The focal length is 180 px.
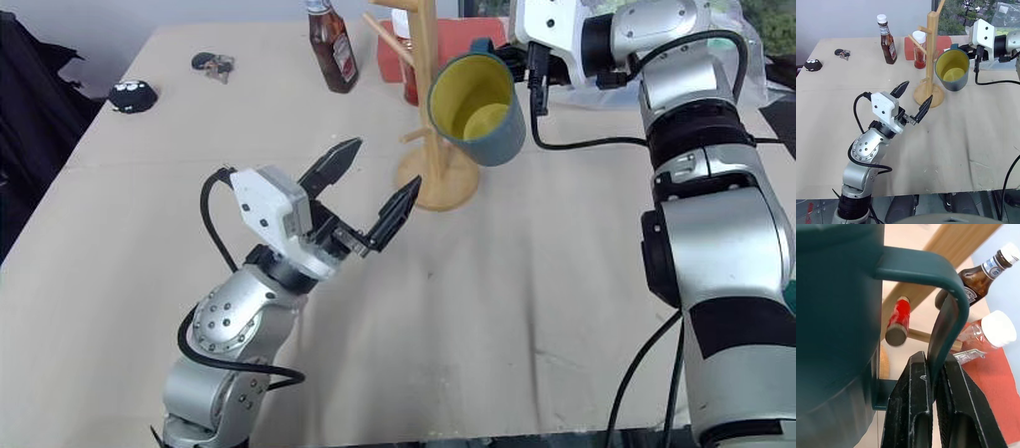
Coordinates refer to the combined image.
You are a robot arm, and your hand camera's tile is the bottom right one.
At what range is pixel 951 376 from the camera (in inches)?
2.73

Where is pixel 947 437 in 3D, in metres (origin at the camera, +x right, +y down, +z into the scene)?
(0.014, 0.036, 0.065)

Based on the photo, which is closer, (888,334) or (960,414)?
(960,414)

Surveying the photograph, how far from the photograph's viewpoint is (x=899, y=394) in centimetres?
6.5

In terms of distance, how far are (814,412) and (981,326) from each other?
236 millimetres

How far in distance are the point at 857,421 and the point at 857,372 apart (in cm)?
4.1

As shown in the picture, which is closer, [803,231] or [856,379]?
[803,231]

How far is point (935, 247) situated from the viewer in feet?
0.34

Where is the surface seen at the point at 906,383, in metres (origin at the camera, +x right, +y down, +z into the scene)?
(-0.001, 0.017, 0.068)

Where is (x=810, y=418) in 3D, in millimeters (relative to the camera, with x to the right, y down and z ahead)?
(-36, 31, 69)

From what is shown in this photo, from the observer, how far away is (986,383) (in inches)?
12.45

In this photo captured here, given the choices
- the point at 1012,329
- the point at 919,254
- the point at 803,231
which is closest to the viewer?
the point at 803,231

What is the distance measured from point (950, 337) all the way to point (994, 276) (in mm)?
280

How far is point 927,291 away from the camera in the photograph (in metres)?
0.12

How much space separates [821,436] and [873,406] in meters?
0.03

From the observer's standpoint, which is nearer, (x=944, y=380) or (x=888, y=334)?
(x=944, y=380)

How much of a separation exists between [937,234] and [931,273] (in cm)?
6.0

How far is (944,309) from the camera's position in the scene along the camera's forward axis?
73 mm

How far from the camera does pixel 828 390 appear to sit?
0.07m

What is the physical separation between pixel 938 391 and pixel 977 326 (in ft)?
0.68

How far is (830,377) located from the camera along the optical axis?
0.06 m

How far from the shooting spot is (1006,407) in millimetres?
308

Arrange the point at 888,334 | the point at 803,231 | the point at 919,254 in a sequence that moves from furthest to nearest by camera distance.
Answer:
the point at 888,334 → the point at 919,254 → the point at 803,231
